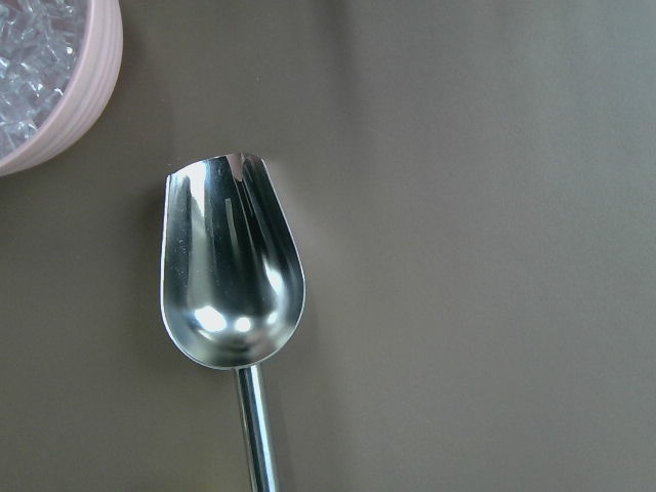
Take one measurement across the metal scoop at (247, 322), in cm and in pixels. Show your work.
True span ≈ 8.8 cm
Edge pixels: (164, 322), (297, 322)
Apparent span = 297 - 164 = 133 px
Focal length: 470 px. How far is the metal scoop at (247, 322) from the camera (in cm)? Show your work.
Depth = focal length × true span / apparent span = 470 × 8.8 / 133 = 31.1 cm
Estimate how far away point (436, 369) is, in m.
0.34
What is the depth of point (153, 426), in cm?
36.0
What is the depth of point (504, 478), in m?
0.34
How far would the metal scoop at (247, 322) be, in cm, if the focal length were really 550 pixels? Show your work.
Depth = focal length × true span / apparent span = 550 × 8.8 / 133 = 36.4 cm
